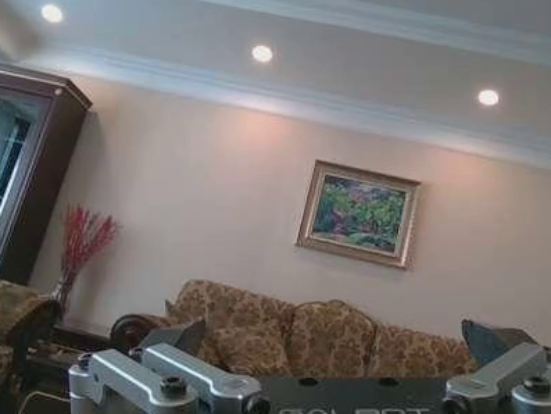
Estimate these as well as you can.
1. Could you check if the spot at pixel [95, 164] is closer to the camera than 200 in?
Yes.
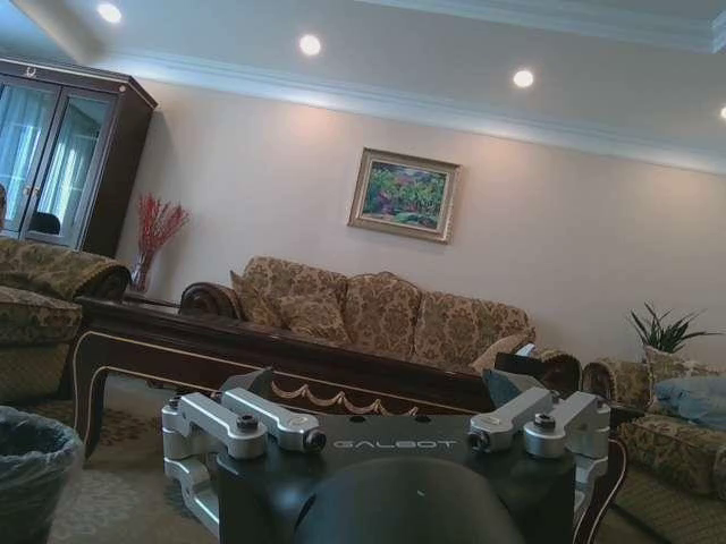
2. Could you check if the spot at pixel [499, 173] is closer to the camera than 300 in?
Yes.
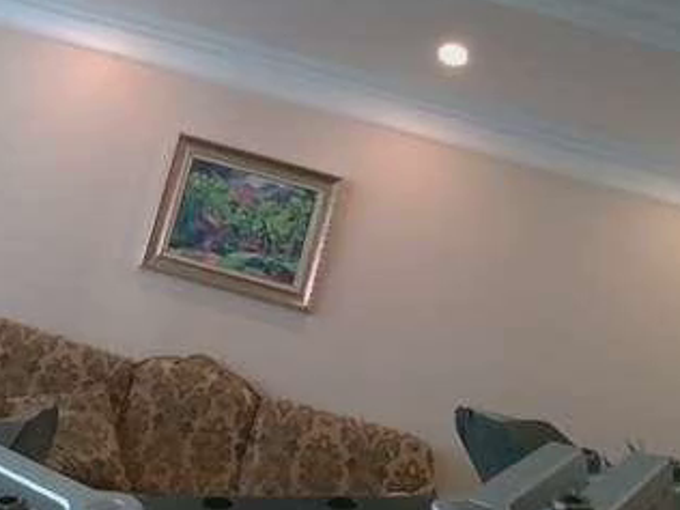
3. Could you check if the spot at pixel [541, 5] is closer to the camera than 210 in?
Yes.
